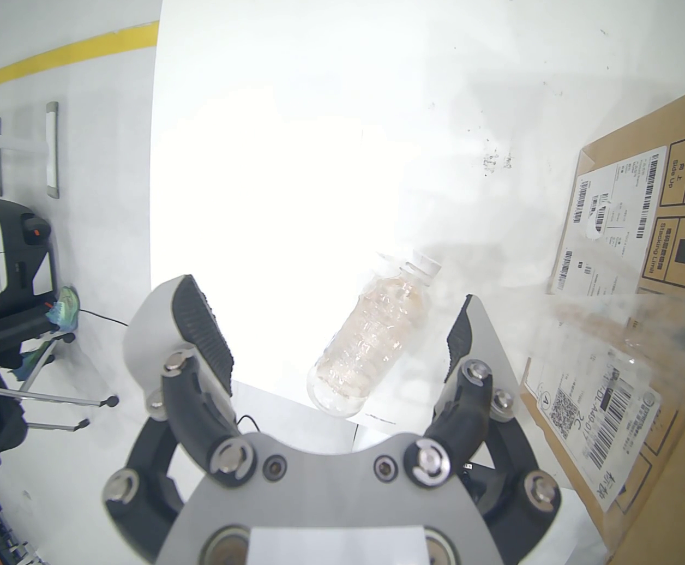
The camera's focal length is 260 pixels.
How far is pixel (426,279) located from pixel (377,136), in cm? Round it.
15 centimetres
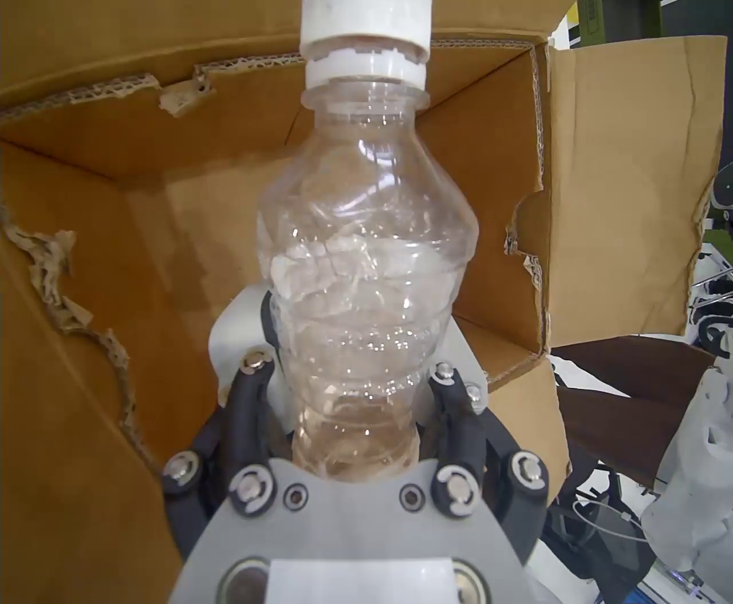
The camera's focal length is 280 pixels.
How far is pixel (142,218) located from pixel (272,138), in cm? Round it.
14 centimetres
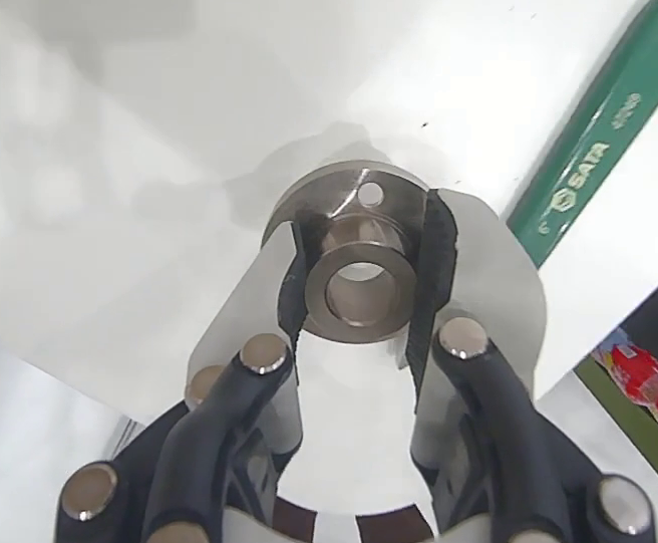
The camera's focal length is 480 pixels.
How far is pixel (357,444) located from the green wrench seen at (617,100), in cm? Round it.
16 centimetres
